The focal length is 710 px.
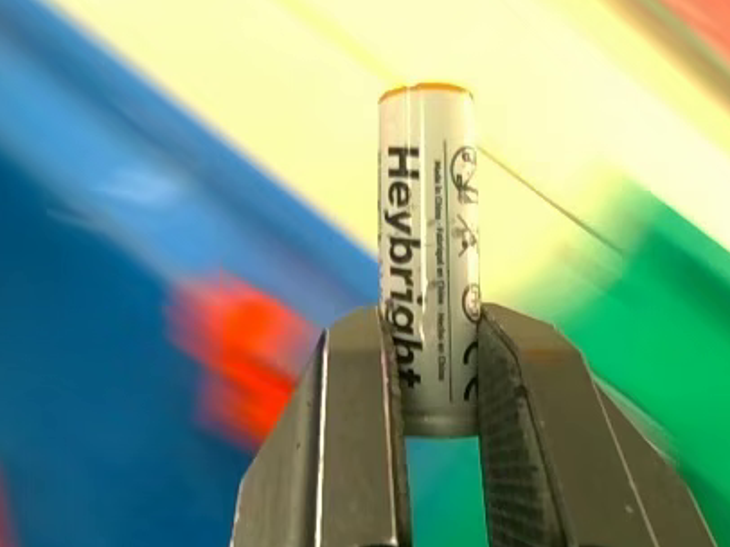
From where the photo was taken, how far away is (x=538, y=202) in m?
0.262

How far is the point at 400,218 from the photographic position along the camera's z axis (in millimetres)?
90

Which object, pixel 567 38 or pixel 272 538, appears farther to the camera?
pixel 567 38

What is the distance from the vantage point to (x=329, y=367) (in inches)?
2.96

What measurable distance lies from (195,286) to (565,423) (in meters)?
0.141

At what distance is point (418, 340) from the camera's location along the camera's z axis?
89mm

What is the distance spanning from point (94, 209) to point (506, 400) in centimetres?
15.1

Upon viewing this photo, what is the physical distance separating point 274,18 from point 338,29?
1.01 inches

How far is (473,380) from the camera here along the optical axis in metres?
0.089

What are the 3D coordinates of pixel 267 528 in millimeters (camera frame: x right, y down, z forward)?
(-8, 22, 60)

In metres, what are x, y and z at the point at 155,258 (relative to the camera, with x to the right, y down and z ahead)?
(-0.058, -0.004, 0.192)

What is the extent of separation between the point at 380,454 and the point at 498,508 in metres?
0.018

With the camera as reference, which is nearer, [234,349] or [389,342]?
[389,342]

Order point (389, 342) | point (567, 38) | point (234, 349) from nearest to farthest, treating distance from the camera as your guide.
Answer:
point (389, 342) < point (234, 349) < point (567, 38)

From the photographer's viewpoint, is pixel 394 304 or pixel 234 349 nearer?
pixel 394 304

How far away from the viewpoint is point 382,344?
8.1cm

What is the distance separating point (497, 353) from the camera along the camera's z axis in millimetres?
80

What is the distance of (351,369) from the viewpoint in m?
0.075

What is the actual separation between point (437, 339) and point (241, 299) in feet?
0.370

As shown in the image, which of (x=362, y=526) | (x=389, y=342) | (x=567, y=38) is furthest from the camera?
(x=567, y=38)

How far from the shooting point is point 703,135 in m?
0.310

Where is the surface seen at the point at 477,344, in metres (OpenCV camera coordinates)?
(0.014, 0.009, 0.090)

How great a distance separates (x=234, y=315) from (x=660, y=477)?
0.462 feet
